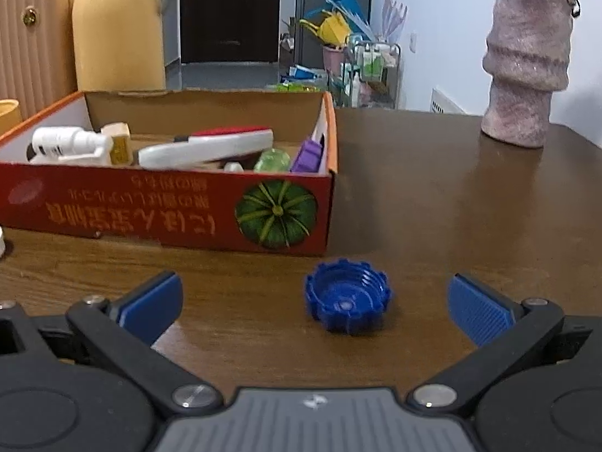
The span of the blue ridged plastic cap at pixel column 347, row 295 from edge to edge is 53 mm.
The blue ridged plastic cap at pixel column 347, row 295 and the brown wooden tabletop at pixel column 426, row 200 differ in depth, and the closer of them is the blue ridged plastic cap.
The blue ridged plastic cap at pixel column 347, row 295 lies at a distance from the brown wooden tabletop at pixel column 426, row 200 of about 177 mm.
